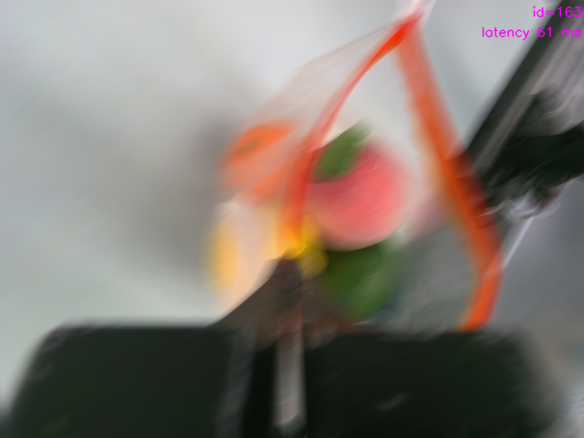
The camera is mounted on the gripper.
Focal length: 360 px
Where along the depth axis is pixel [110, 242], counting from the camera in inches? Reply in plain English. Approximately 11.9 in.
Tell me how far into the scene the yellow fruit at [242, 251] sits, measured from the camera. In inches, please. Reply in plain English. Its depth is about 8.0 in.
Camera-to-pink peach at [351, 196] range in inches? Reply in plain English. That's 9.5 in.
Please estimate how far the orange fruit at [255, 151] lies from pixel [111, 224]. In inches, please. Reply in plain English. About 5.7 in.
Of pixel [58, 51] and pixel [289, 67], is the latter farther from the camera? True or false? true
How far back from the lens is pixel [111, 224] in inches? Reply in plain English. Roughly 11.9 in.
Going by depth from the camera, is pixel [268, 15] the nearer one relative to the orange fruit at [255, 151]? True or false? false
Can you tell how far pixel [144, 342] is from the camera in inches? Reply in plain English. Estimated at 1.3 in.
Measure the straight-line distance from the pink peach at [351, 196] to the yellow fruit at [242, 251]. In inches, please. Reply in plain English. It's about 3.4 in.
